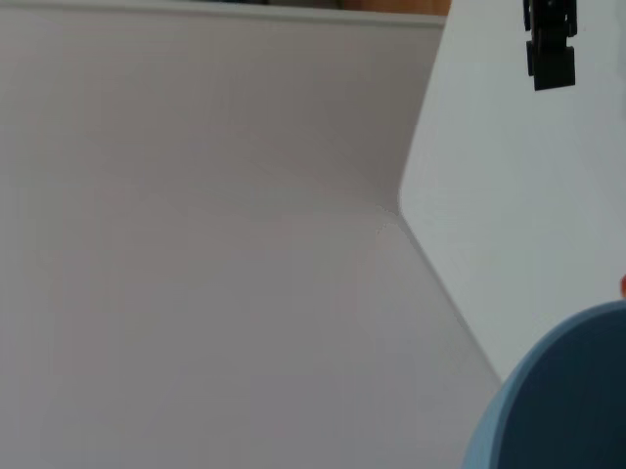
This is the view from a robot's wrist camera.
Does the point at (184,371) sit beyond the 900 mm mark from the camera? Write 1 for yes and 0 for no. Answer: 0
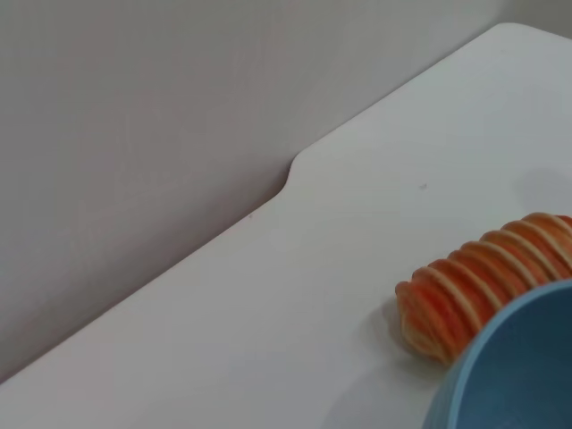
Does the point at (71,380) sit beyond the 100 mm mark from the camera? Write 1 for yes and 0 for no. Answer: 1
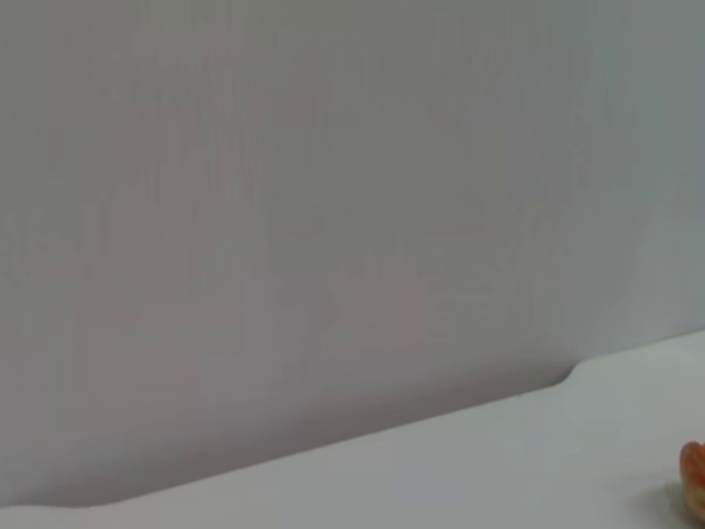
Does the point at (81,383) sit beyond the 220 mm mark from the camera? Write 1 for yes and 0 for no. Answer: 1
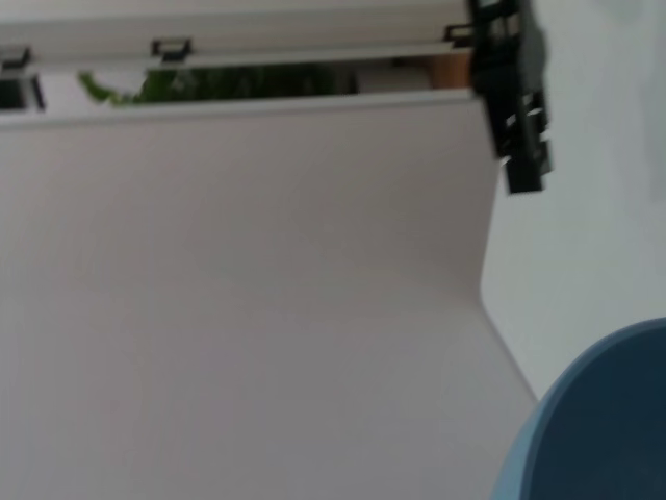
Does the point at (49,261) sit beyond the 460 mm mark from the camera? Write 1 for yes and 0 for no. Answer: 1
